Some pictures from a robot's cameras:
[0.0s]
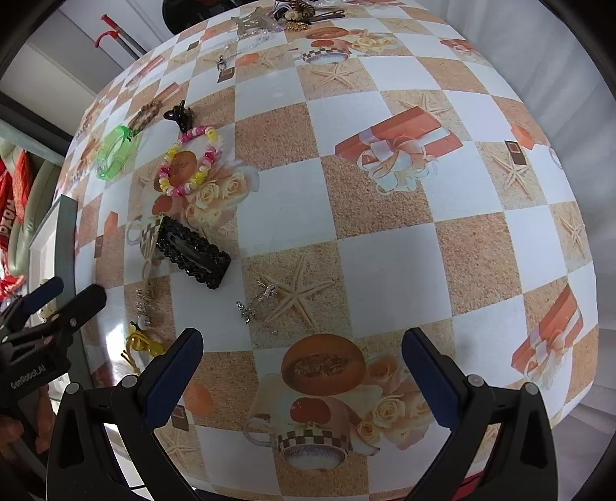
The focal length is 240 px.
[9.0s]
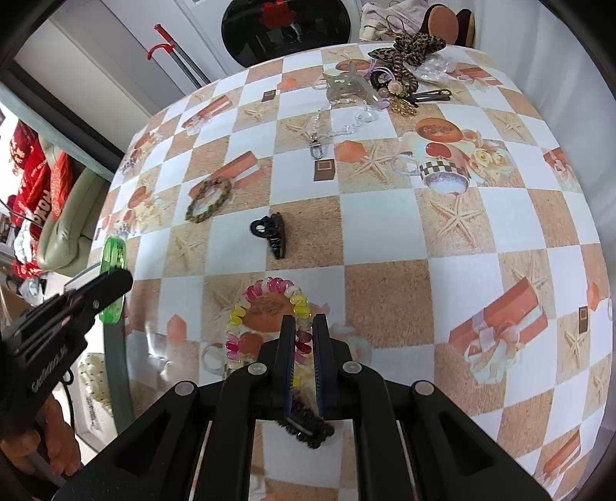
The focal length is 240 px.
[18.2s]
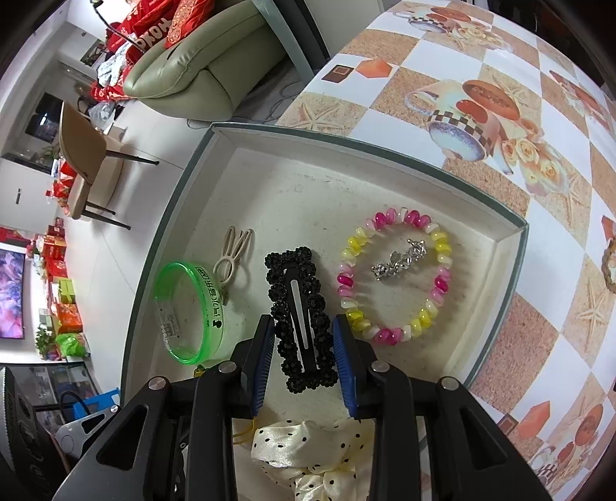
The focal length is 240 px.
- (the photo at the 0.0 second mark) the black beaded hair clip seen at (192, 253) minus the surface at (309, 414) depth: 1.0 inches.
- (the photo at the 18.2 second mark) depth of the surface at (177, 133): 45.6 inches.
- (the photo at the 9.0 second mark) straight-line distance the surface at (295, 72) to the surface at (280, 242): 11.4 inches.
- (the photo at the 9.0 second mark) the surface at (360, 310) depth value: 6.6 inches.
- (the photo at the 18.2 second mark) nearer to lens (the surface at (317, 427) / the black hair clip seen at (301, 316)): The surface at (317, 427).
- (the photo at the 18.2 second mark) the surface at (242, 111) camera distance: 37.8 inches.
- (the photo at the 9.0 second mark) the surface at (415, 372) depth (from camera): 5.6 inches.
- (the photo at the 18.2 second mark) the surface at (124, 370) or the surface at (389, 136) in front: The surface at (389, 136).
